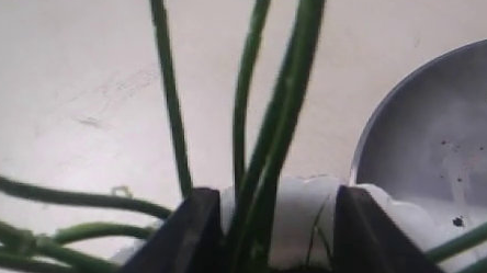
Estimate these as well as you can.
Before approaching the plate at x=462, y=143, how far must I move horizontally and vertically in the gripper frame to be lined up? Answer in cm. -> 8.9 centimetres right, then 4.6 centimetres down
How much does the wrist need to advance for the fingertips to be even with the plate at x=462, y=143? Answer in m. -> 0.132 metres
